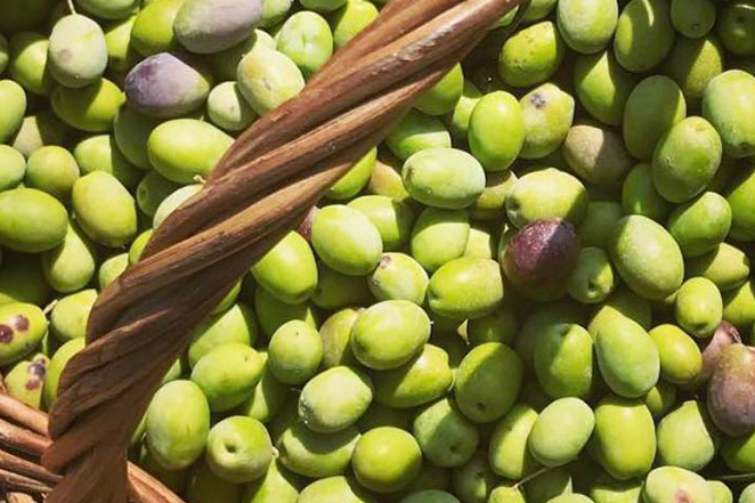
Quick one: the purple olive @ (x=739, y=390) or the basket handle @ (x=399, y=78), which is farther out from the camera? Tell me briefly. -> It would be the purple olive.
If I'm looking through this camera, how far away is the spot at pixel (x=258, y=367)? Round it. Tell me briefly. -> Its depth is about 60 centimeters.
Quick sanity check: the spot at pixel (x=258, y=76) more than 100 centimeters out from the camera? (Y/N) -> N
Compute the depth of the spot at pixel (x=558, y=323) in camera coordinates. Round it. Tell me briefly. -> Maybe 61 centimeters.
The spot at pixel (x=8, y=439) is how far from the camera? Round it. Tell me briefly. -> Roughly 55 centimeters.
Let me check the distance from the basket handle @ (x=399, y=78) to the spot at pixel (x=258, y=76). Round it. Tell me briefly. -> About 12 centimeters.
